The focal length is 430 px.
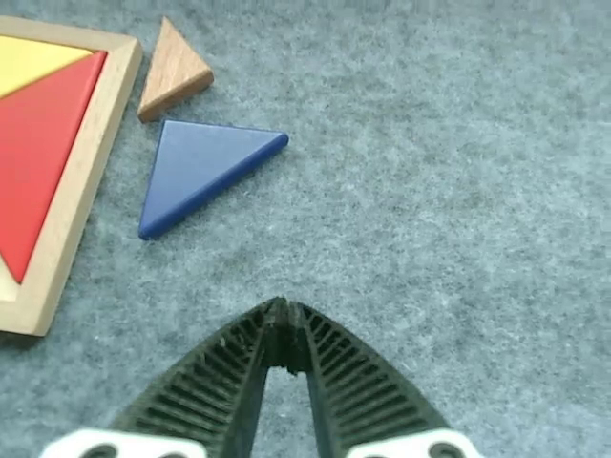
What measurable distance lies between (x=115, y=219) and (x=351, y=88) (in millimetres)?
108

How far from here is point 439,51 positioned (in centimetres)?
19.3

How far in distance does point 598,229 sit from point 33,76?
225 millimetres

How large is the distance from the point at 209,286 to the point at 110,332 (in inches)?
1.40

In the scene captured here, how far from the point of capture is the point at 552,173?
174mm

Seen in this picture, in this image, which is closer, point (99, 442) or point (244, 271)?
point (99, 442)

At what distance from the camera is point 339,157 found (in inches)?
6.77

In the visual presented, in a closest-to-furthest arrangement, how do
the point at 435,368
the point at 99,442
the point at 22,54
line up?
the point at 99,442
the point at 435,368
the point at 22,54

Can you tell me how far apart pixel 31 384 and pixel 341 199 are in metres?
0.12

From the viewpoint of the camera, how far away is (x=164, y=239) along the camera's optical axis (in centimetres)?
15.7

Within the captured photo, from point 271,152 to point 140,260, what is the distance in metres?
0.06

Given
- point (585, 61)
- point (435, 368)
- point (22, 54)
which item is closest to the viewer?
point (435, 368)

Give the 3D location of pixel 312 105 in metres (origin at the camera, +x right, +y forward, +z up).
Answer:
(-0.002, 0.180, 0.052)

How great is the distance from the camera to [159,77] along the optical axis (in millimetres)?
170

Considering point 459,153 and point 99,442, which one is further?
point 459,153

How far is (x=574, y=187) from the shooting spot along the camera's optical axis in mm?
172

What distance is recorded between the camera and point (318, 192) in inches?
6.56

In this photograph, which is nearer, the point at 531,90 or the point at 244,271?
the point at 244,271

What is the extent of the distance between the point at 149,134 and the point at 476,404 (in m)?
0.16

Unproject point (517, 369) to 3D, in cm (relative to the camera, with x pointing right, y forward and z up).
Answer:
(6.9, 14.9, -4.8)

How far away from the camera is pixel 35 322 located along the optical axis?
13.8 centimetres

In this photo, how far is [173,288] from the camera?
0.15 meters

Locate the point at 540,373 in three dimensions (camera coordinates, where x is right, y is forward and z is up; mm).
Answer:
(77, 149, -49)
